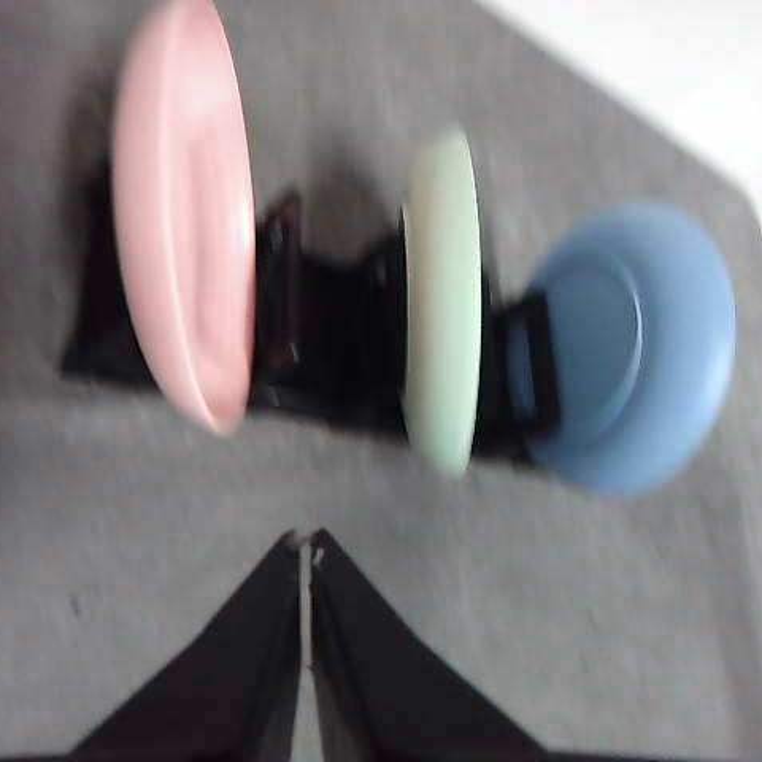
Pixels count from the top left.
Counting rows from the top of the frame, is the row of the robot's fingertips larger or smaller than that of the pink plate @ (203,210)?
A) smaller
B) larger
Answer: B
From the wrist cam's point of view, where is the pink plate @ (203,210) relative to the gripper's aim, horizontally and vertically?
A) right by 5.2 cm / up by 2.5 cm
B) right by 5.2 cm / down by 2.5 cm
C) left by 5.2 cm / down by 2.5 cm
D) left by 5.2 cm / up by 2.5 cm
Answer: D
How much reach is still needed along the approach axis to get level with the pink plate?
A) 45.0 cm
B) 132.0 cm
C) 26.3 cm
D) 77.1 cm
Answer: C
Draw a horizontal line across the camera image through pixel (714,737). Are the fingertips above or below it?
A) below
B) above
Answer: B
